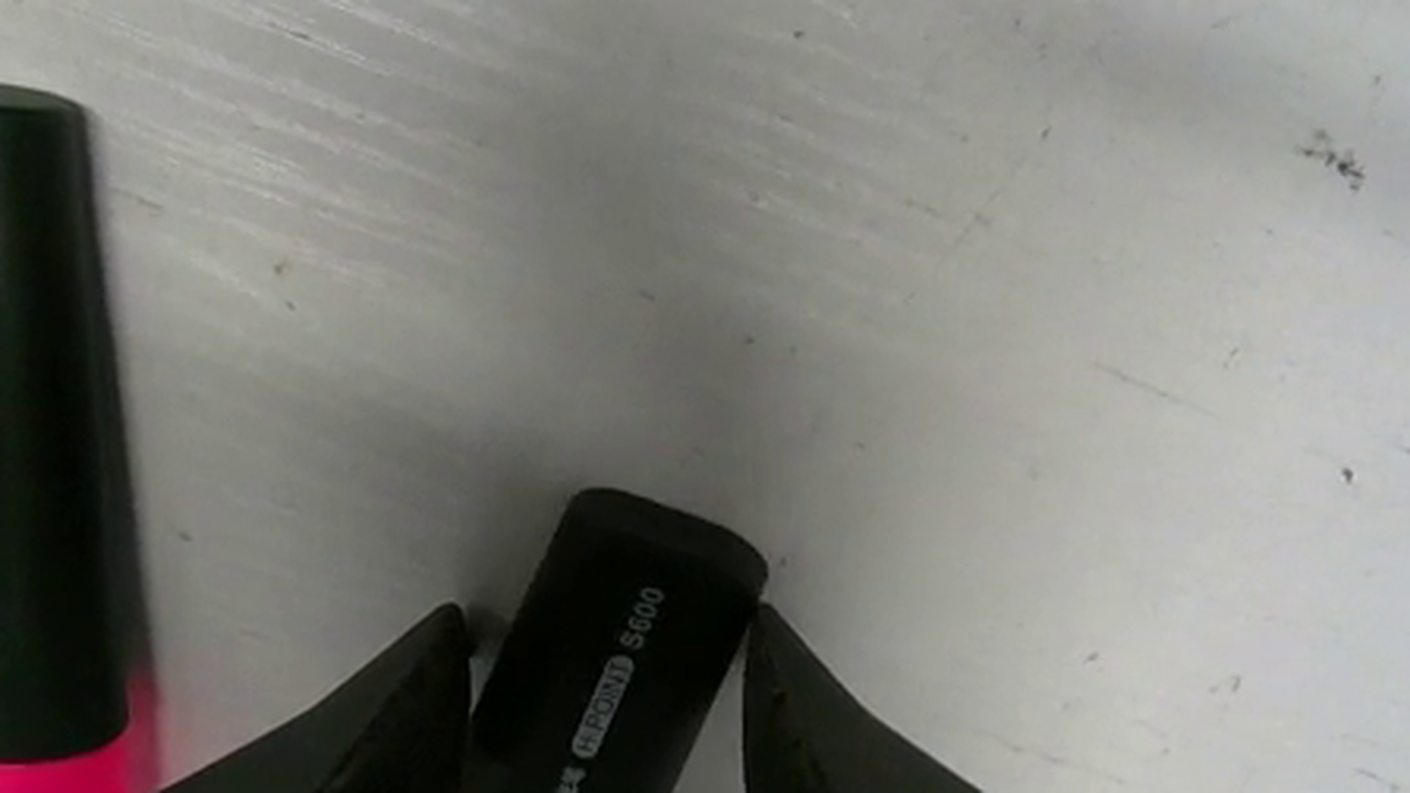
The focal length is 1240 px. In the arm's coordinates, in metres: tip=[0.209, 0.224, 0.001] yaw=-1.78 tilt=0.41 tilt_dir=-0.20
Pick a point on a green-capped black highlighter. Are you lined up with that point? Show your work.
Green-capped black highlighter: at (643, 593)
Spot straight below the gripper: (603, 637)
Offset right in the image ≈ 0.005 m
Offset up in the image ≈ 0.011 m
Image right, in the arm's axes = (cos(yaw), sin(yaw)) = (cos(-1.78), sin(-1.78)) = (-0.208, -0.978)
Image up, in the arm's axes = (-sin(yaw), cos(yaw)) = (0.978, -0.208)
Move = offset right × image right + offset up × image up = 0.005 × (-0.208, -0.978) + 0.011 × (0.978, -0.208) = (0.010, -0.007) m
Target = tip + move = (0.209, 0.224) + (0.010, -0.007) = (0.219, 0.217) m
Length of the move = √(0.010² + (-0.007)²) = 0.012 m
Lined up (within 0.02 m)? 0.012 < 0.02, so yes
